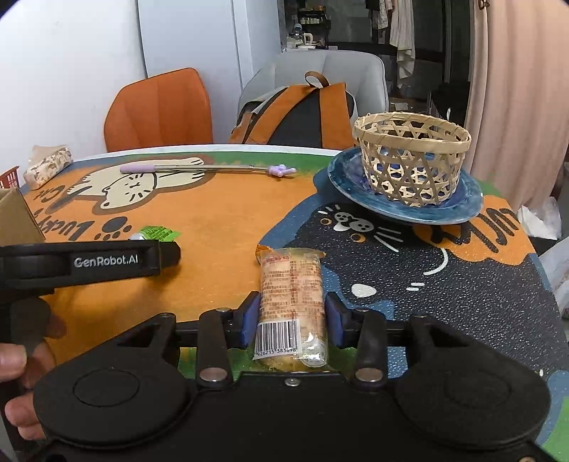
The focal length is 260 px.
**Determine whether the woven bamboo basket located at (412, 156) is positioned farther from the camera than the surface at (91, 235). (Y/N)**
N.

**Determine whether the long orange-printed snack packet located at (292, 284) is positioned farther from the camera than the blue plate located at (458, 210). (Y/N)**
N.

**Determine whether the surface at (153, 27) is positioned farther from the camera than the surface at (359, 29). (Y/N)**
N.

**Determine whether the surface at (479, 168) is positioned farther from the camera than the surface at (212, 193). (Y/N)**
Y.

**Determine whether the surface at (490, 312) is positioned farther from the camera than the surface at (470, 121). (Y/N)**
N.

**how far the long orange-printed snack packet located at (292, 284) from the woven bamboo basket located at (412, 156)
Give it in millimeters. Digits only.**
138

